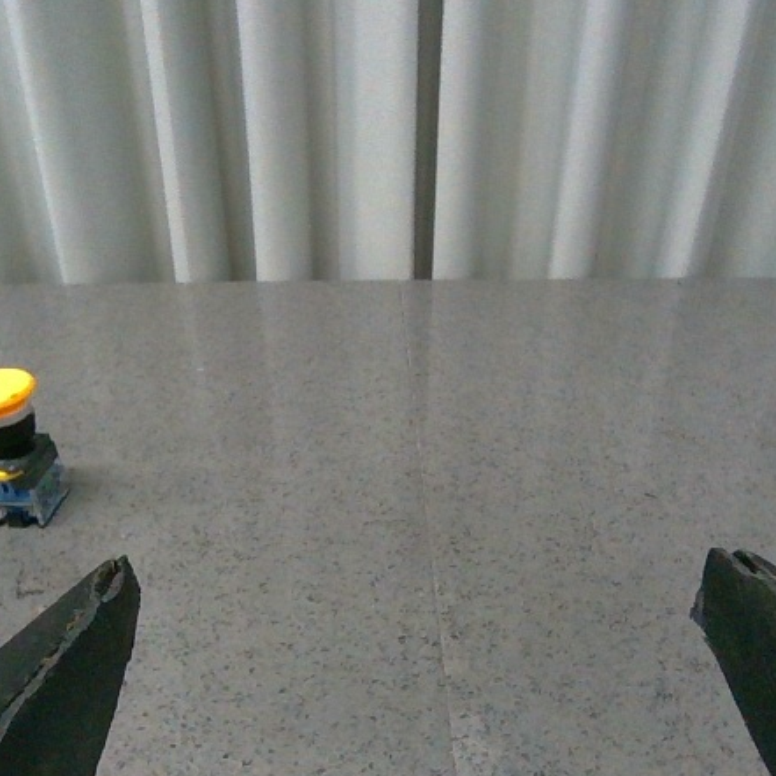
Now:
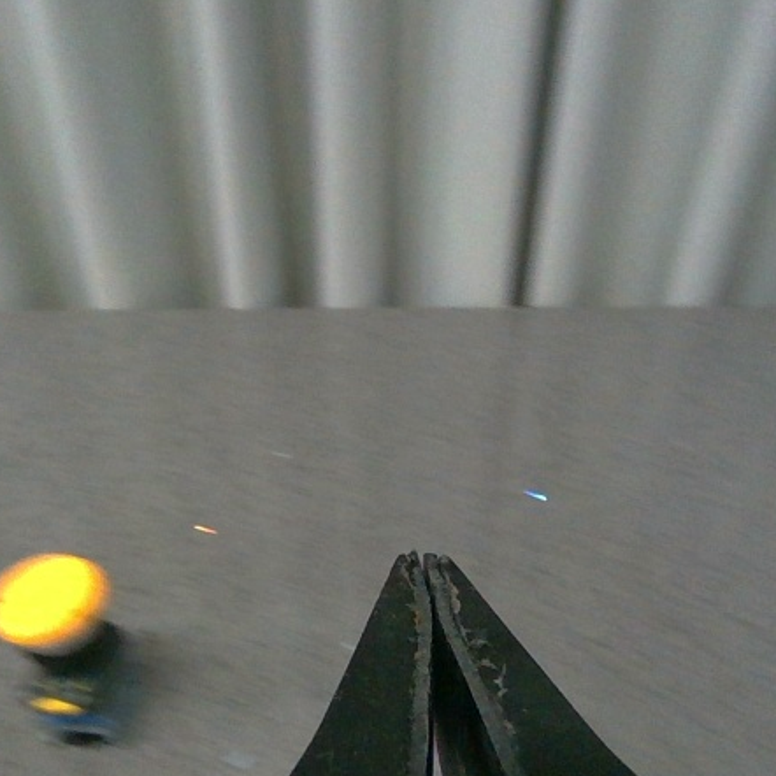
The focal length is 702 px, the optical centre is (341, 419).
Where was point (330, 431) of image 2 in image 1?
[244, 355]
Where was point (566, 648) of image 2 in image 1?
[400, 475]
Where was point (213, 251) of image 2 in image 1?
[163, 234]
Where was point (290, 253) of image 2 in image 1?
[228, 236]
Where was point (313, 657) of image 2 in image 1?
[200, 481]
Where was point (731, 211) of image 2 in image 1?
[592, 196]
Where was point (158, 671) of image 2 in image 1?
[76, 489]
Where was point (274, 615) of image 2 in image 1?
[174, 459]
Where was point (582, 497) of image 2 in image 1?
[439, 393]
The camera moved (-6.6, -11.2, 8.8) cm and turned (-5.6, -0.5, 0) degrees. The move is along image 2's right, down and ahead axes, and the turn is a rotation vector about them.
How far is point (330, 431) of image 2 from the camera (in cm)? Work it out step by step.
In image 1: (244, 355)
Lens distortion: small
Corrected for the turn = (244, 355) rotated by (5.6, 0.5, 0) degrees = (249, 285)
Disparity in y = 285 - 431 = -146 px
Pixels from centre = 285 - 419 = -134 px
Depth = (focal length * move down - pixels from centre * move ahead) / disparity = (702 * (-11.2) - (-134) * 8.8) / (-146) = (-7862.4 - (-1179.2)) / (-146) = -6683.2 / (-146) = 45.8 cm
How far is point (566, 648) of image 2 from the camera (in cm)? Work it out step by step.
In image 1: (400, 475)
Lens distortion: small
Corrected for the turn = (400, 475) rotated by (5.6, 0.5, 0) degrees = (406, 406)
Disparity in y = 406 - 648 = -242 px
Pixels from centre = 406 - 419 = -13 px
Depth = (focal length * move down - pixels from centre * move ahead) / disparity = (702 * (-11.2) - (-13) * 8.8) / (-242) = (-7862.4 - (-114.4)) / (-242) = -7748 / (-242) = 32.0 cm
